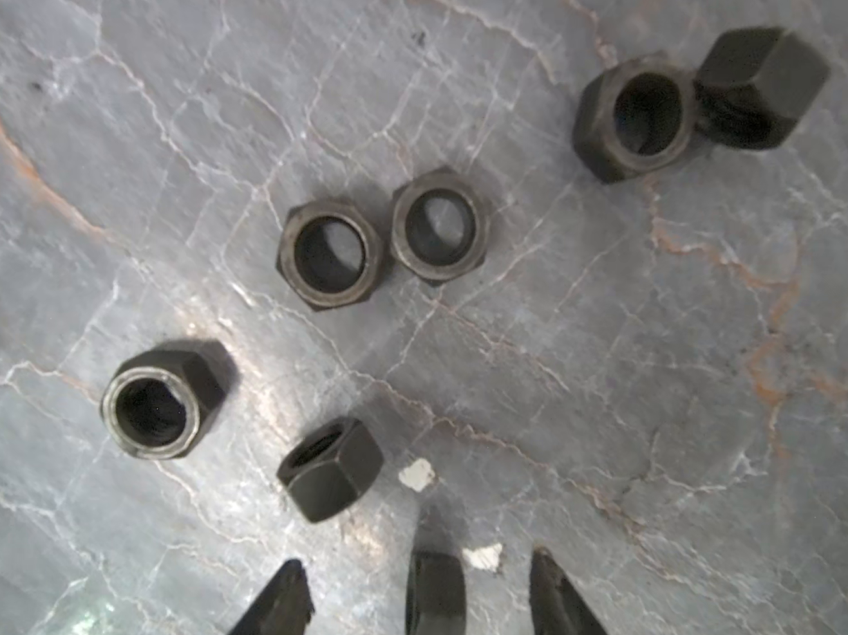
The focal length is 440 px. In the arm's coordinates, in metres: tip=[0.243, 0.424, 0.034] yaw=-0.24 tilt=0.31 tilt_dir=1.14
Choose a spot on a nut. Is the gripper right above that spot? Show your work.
Nut: at (762, 74)
Going straight down, the gripper lands at: (422, 542)
Error right in the image ≈ 0.058 m
Error up in the image ≈ 0.098 m
Image right, in the arm's axes = (cos(yaw), sin(yaw)) = (cos(-0.24), sin(-0.24)) = (0.971, -0.238)
Image up, in the arm's axes = (-sin(yaw), cos(yaw)) = (0.238, 0.971)
Move = error right * image right + error up * image up = 0.058 * (0.971, -0.238) + 0.098 * (0.238, 0.971) = (0.080, 0.081) m
New position = tip + move = (0.243, 0.424) + (0.080, 0.081) = (0.323, 0.505) m
Length of the move = sqrt(0.080^2 + 0.081^2) = 0.114 m
Lined up (within 0.02 m)? 0.114 >= 0.02, so no
